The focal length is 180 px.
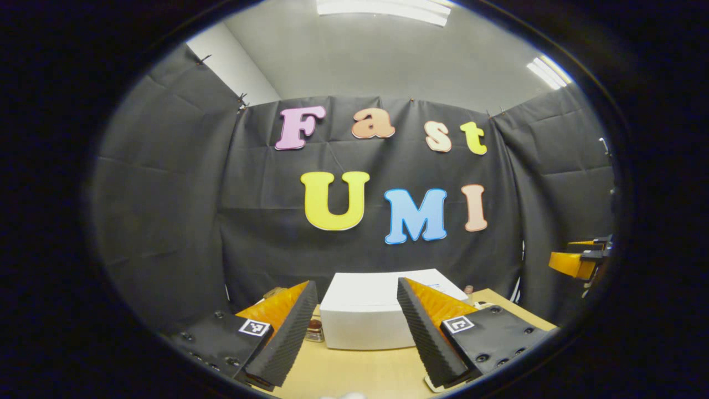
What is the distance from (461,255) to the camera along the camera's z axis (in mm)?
846

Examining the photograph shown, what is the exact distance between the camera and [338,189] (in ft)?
2.943

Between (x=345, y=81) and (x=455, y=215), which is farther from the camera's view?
(x=345, y=81)

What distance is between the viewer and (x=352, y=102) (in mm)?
1014

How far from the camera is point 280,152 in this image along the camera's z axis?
0.917 metres

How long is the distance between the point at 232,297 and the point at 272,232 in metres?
0.567

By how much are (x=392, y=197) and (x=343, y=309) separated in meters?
0.659

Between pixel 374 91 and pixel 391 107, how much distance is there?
1.315 metres

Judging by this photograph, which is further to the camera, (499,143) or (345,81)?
(345,81)

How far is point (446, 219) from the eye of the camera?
2.917 ft

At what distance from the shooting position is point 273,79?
169.0 cm

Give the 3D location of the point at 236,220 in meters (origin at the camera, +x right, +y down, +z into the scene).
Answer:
(-0.611, 0.110, 0.776)

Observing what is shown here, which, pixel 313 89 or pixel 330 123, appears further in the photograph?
pixel 313 89

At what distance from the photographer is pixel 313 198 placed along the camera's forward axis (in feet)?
2.847

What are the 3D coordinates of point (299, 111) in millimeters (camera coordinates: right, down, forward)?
(-351, -669, 976)

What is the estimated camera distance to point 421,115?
39.53 inches

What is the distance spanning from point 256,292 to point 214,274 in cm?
26.3

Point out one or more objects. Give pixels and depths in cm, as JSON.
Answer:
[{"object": "white microwave oven", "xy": [363, 319], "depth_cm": 38.4}, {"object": "small jar", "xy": [314, 331], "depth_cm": 45.5}]
